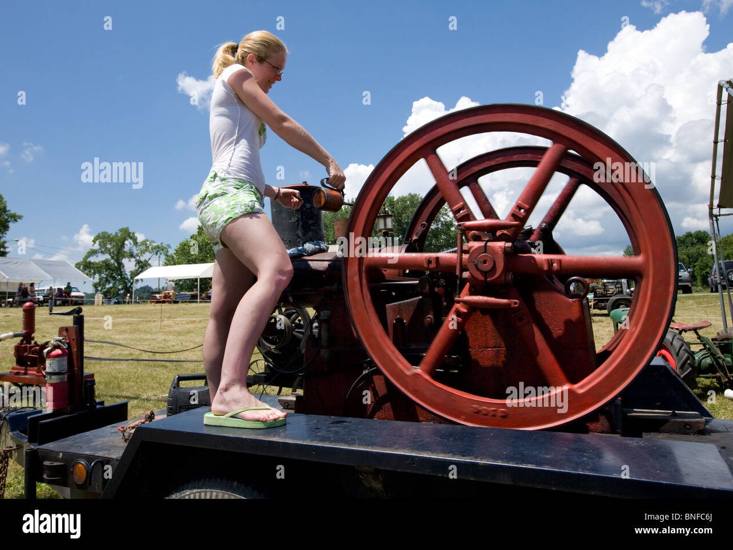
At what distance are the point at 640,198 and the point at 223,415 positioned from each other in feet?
5.79

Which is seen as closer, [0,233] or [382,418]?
[382,418]

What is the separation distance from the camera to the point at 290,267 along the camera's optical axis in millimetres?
2028

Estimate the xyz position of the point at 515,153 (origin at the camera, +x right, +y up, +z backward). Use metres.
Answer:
(0.83, 0.67, -2.69)

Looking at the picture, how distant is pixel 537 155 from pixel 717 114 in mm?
4845

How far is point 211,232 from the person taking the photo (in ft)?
6.74

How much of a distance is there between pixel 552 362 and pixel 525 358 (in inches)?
4.6

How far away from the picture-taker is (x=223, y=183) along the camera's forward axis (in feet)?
6.77

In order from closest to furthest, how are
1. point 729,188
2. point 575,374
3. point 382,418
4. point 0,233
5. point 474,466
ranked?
point 474,466, point 575,374, point 382,418, point 729,188, point 0,233

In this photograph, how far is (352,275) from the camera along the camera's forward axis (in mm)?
2121

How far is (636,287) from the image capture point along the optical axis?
1.84m

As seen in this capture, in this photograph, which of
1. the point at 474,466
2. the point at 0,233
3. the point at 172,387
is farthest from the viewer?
the point at 0,233

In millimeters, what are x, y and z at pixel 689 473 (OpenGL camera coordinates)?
(835, -513, -1257)

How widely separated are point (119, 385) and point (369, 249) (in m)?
7.02

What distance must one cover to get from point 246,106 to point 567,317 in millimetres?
1637

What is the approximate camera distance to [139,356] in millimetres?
11635

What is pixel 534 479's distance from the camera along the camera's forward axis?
1.32 metres

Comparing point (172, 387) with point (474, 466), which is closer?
point (474, 466)

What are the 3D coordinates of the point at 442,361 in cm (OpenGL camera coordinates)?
(32, -37, -208)

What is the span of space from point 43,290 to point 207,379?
51.3m

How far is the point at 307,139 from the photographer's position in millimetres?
2106

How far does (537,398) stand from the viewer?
1.85m

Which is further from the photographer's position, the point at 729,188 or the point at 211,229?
the point at 729,188
